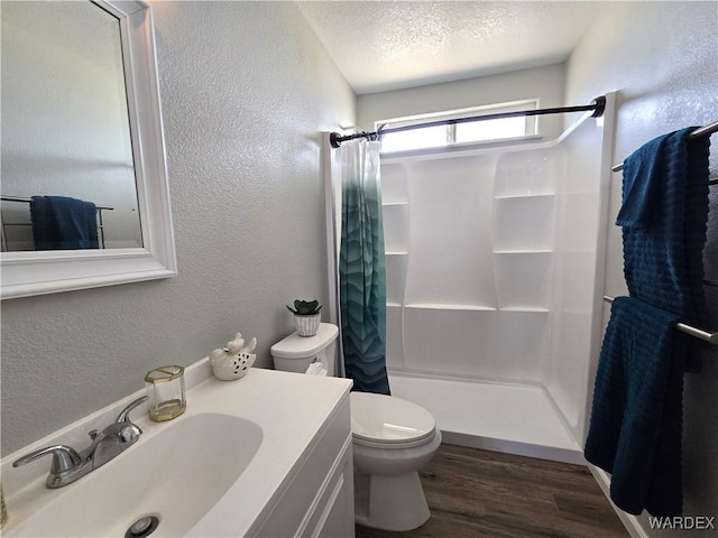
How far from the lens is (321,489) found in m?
0.78

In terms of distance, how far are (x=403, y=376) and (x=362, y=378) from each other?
856mm

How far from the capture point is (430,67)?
2121mm

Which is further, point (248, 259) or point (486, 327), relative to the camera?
point (486, 327)

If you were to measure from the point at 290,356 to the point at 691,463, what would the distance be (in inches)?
55.8

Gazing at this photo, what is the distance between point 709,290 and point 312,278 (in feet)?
5.18

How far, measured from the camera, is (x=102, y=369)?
28.0 inches

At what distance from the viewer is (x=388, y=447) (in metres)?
1.24

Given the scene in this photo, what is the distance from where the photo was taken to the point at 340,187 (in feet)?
6.84

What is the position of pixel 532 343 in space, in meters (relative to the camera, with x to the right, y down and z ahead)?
(1.36, 0.59, 2.36)

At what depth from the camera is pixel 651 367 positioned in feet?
2.99

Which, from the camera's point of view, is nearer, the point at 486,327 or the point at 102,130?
the point at 102,130

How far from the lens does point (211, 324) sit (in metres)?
1.02

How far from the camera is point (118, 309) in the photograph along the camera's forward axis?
738 millimetres

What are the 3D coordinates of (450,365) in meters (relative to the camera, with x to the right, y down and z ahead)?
(0.78, 0.83, 2.56)

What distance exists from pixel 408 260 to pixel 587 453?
167cm

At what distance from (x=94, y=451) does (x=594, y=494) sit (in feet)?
6.67

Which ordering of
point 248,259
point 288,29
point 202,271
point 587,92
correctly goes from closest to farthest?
point 202,271
point 248,259
point 288,29
point 587,92

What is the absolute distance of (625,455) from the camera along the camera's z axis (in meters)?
0.96

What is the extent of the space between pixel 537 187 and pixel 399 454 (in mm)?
2067

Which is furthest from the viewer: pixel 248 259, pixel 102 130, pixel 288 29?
pixel 288 29

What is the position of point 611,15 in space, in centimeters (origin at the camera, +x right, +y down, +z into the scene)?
(125, -126, 149)

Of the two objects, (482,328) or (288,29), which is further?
(482,328)
